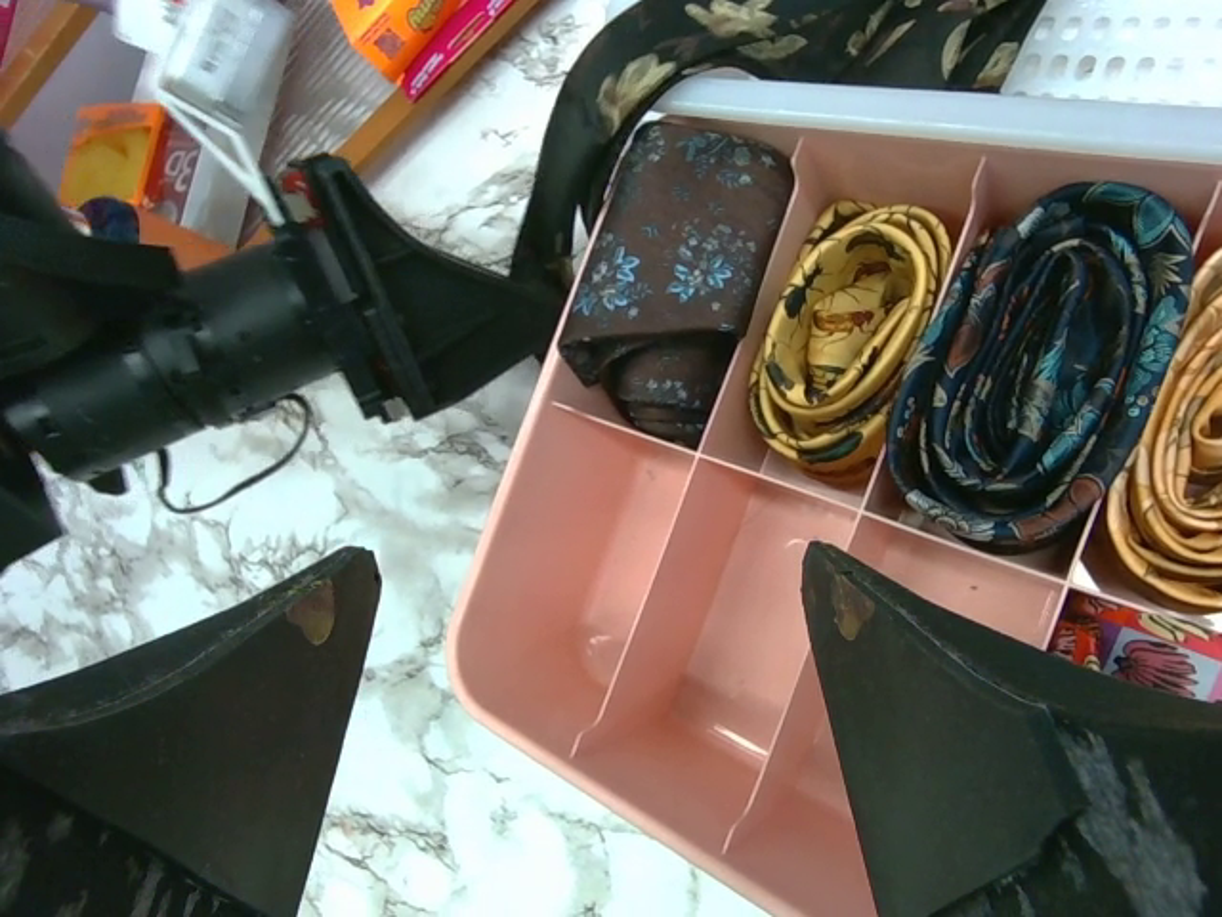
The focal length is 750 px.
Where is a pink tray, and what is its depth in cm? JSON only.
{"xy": [631, 644], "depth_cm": 26.7}
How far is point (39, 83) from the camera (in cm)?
38.2
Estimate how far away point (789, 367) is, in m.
0.25
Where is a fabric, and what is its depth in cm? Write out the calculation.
Pixel: (1033, 377)
Opposite edges: (954, 533), (1136, 188)
Size in pixels = √((1136 − 954)² + (533 − 188)²) = 390 px
True size ≈ 10.8 cm
Distance from the camera = focal length × true size ÷ size in pixels = 750 × 10.8 ÷ 390 = 20.8 cm
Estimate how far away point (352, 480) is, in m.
0.44
